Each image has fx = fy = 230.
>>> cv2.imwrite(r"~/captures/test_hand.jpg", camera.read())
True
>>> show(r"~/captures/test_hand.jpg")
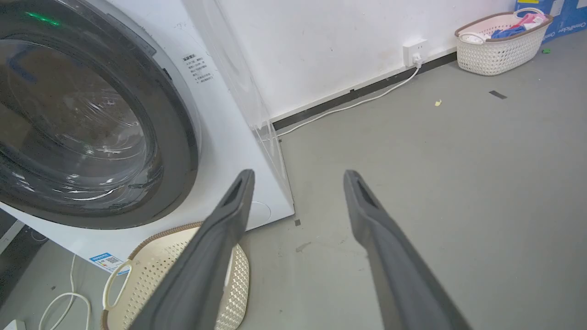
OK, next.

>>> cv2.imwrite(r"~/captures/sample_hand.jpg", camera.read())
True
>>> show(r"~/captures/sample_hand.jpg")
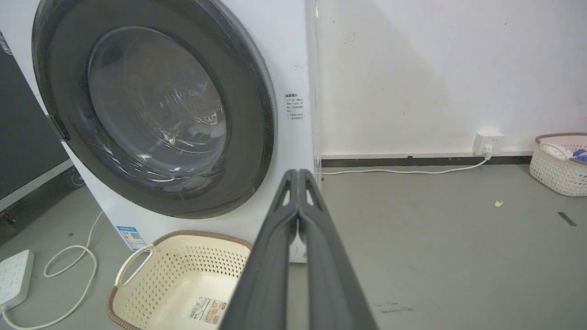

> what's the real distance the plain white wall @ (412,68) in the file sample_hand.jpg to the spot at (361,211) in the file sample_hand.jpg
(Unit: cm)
56.9
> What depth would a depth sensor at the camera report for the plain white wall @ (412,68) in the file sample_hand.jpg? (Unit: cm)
83.3
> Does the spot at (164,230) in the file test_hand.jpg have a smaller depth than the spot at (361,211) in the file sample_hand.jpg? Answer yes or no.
yes
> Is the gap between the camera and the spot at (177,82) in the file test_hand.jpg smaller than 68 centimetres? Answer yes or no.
yes
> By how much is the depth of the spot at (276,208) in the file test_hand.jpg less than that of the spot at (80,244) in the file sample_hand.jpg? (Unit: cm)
18.6
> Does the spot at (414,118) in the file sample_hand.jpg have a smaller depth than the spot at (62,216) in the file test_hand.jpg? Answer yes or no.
no
